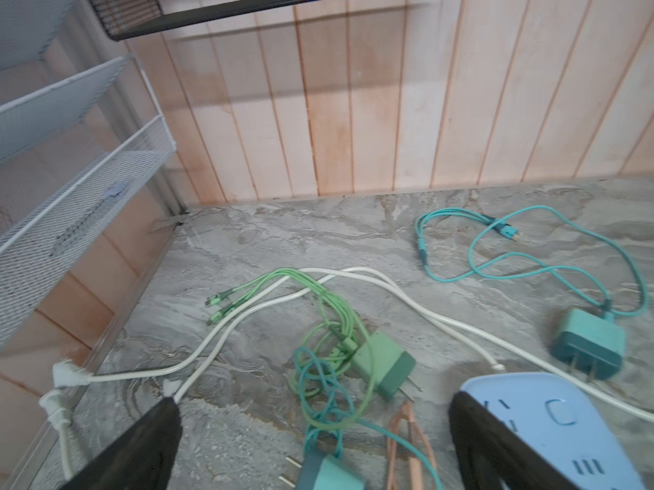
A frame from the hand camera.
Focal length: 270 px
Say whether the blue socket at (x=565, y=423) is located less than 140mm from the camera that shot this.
no
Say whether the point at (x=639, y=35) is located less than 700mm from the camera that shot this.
yes
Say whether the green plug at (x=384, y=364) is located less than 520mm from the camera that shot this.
yes
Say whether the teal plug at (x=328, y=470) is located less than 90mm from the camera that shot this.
no
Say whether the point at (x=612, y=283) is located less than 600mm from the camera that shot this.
yes
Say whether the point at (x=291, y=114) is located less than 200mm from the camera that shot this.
no
